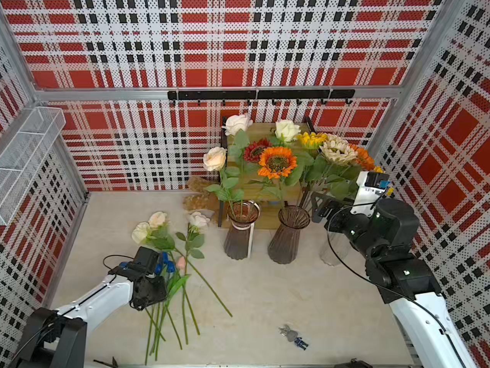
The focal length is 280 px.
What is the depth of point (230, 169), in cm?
86.8
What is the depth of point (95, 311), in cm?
50.8
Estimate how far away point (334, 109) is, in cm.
98.6
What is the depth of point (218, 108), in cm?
98.5
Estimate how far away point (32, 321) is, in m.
0.447
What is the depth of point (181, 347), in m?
0.837
